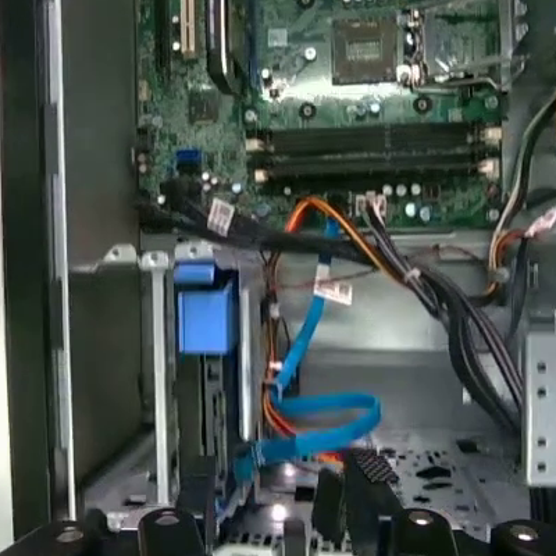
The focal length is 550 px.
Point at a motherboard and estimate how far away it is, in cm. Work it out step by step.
Position in the image: (317, 60)
Opposite edges: (137, 74), (499, 79)
Size in pixels = √((499 − 137)² + (79 − 74)²) = 362 px
Actual size ≈ 24.3 cm
Depth = focal length × actual size ÷ size in pixels = 550 × 24.3 ÷ 362 = 36.9 cm
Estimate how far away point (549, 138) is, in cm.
35.5
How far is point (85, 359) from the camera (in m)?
0.303
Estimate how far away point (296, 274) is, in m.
0.331
